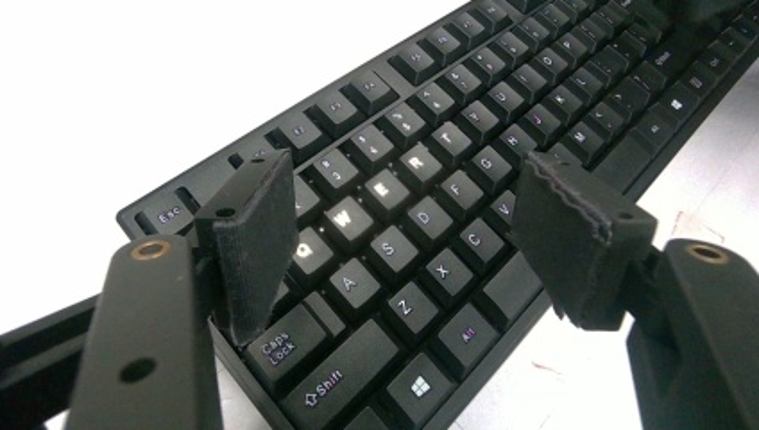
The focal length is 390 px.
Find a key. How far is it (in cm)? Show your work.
Location: (330, 389)
Edges: (324, 360), (359, 399)
Span in pixels = √((359 − 324)² + (399 − 360)²) = 52 px
True span ≈ 1.6 cm
Distance = focal length × true span ÷ span in pixels = 390 × 1.6 ÷ 52 = 12.0 cm
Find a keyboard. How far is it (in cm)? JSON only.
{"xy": [412, 300], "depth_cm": 13.3}
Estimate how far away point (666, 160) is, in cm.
18.3
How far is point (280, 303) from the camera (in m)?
0.128
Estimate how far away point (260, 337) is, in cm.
12.0
